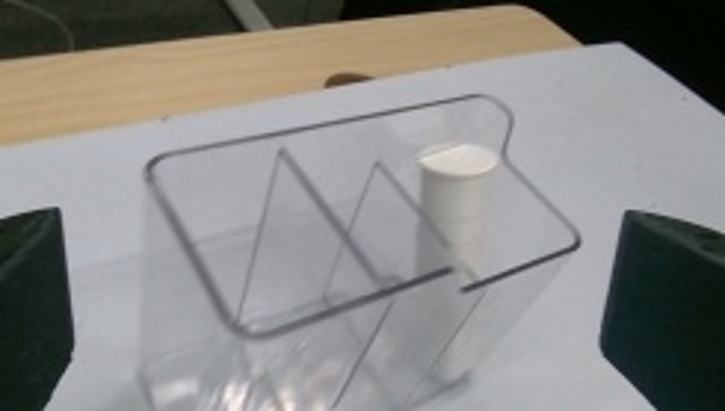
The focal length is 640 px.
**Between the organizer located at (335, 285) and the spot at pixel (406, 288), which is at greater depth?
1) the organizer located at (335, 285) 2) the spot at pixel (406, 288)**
1) the organizer located at (335, 285)

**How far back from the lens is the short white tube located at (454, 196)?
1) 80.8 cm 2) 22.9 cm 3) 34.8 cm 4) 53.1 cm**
2) 22.9 cm

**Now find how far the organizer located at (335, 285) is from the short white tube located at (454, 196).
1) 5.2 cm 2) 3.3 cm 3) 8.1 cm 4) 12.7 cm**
1) 5.2 cm

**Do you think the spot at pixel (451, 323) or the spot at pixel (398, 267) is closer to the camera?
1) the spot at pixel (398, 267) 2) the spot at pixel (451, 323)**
2) the spot at pixel (451, 323)

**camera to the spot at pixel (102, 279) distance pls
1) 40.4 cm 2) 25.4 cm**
2) 25.4 cm

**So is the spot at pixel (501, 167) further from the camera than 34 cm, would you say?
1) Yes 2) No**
2) No

